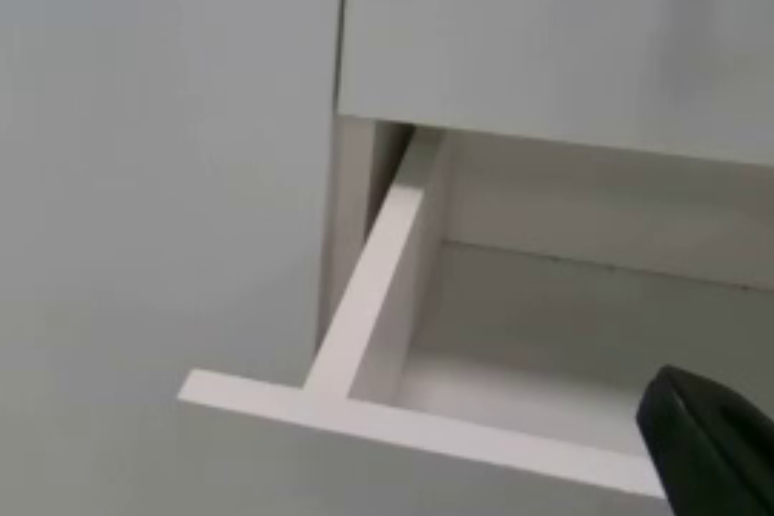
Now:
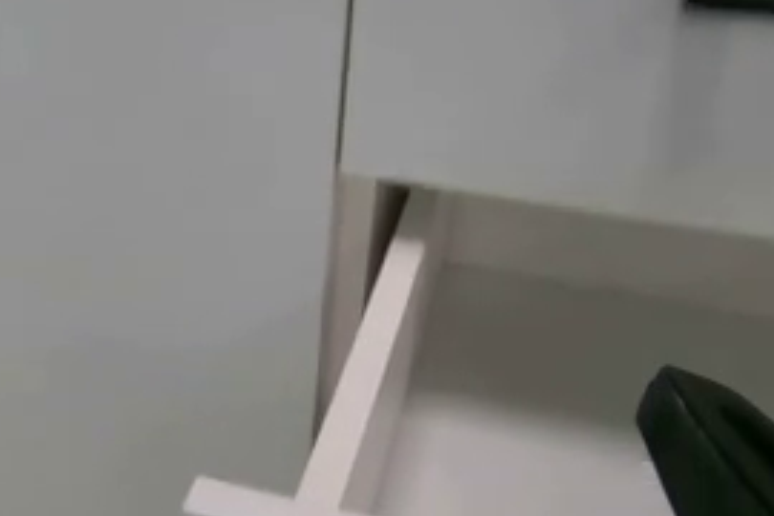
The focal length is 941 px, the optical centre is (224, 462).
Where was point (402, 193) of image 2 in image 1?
[402, 140]
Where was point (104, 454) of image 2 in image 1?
[101, 427]
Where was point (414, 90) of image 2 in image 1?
[410, 24]
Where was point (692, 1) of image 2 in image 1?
out of view
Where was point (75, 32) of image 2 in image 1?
out of view
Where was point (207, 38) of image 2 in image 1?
out of view
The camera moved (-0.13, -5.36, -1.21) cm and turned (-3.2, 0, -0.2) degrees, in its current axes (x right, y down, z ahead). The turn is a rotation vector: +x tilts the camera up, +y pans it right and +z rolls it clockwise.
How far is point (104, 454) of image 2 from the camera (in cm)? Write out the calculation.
In image 1: (101, 427)
Lens distortion: small
With the camera's turn undone = (101, 427) rotated by (3.2, 0, 0.2) degrees = (101, 374)
Parallax in y = 374 - 454 = -80 px
Pixels from centre = 374 - 462 = -88 px
Depth = (focal length * move down - pixels from centre * move ahead) / parallax = (941 * (-5.36) - (-88) * (-1.21)) / (-80) = (-5043.76 - 106.48) / (-80) = -5150.24 / (-80) = 64.4 cm
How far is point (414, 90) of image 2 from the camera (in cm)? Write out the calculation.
In image 1: (410, 24)
Lens distortion: small
With the camera's turn undone = (410, 24) rotated by (3.2, 0, 0.2) degrees = (417, -41)
Parallax in y = -41 - 90 = -131 px
Pixels from centre = -41 - 462 = -503 px
Depth = (focal length * move down - pixels from centre * move ahead) / parallax = (941 * (-5.36) - (-503) * (-1.21)) / (-131) = (-5043.76 - 608.63) / (-131) = -5652.39 / (-131) = 43.1 cm
